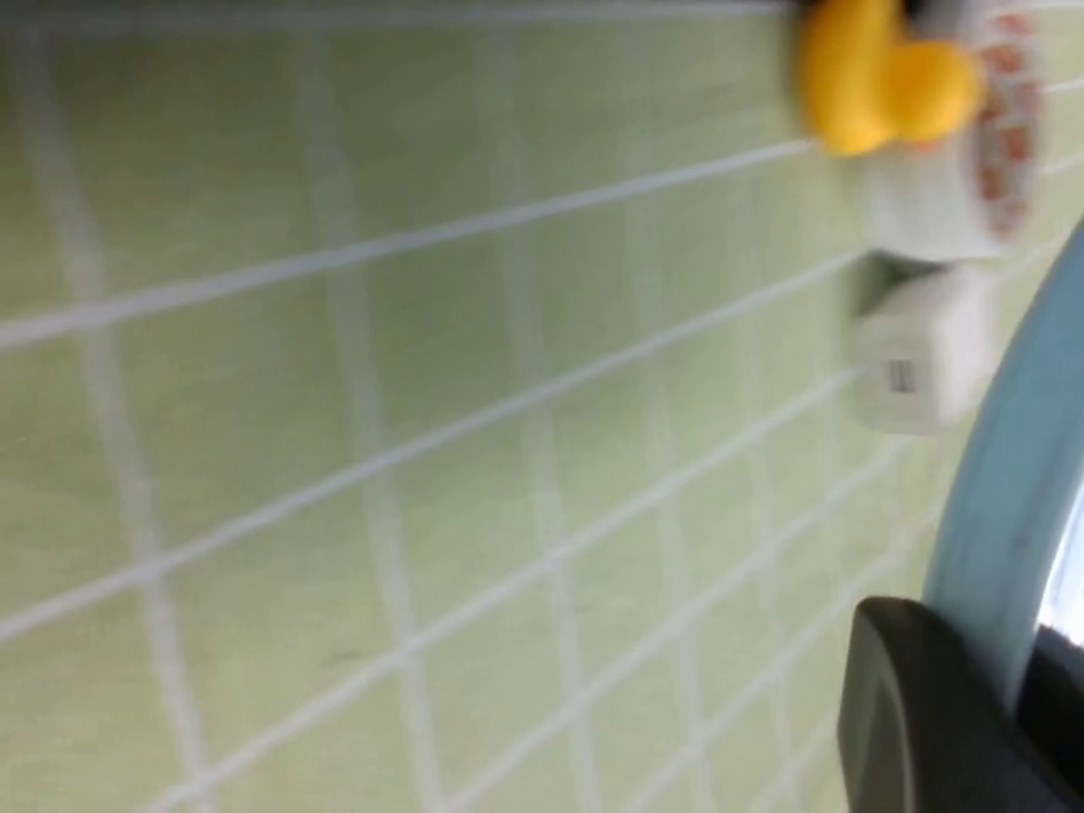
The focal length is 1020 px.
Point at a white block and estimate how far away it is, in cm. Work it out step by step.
Pixel: (927, 351)
Opposite edges: (921, 276), (933, 431)
Size in the image = sqrt((933 - 921)^2 + (431 - 276)^2) = 155 px
Physical size: about 5.5 cm
Distance from the camera = focal length * physical size / size in the image = 1020 * 5.5 / 155 = 36.2 cm
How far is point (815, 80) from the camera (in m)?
0.305
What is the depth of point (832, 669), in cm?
35.7
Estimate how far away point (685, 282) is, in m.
0.275
